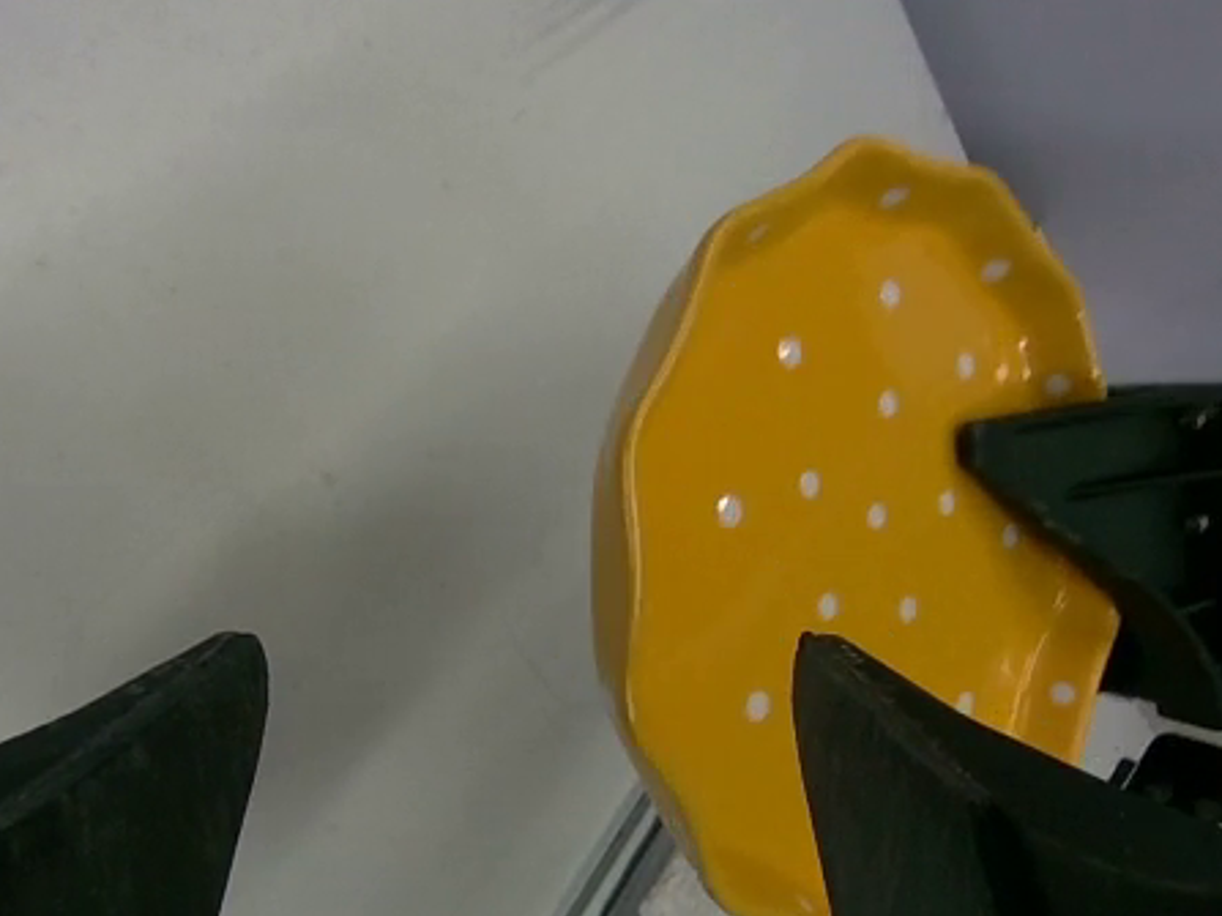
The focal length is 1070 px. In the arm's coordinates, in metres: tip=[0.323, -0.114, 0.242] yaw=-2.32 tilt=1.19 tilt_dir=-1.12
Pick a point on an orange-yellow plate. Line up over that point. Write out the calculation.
Orange-yellow plate: pixel (873, 307)
Spot straight below the gripper: (29, 691)
Offset right in the picture ≈ 0.127 m
Offset up in the picture ≈ 0.091 m
Picture right, in the arm's axes = (cos(yaw), sin(yaw)) = (cos(-2.32), sin(-2.32)) = (-0.681, -0.732)
Picture up, in the arm's axes = (-sin(yaw), cos(yaw)) = (0.732, -0.681)
Move = offset right × picture right + offset up × picture up = 0.127 × (-0.681, -0.732) + 0.091 × (0.732, -0.681) = (-0.020, -0.155) m
New position = tip + move = (0.323, -0.114) + (-0.020, -0.155) = (0.303, -0.269) m
Length of the move = √((-0.020)² + (-0.155)²) = 0.156 m
Already lined up (within 0.02 m)? 0.156 ≥ 0.02, so no
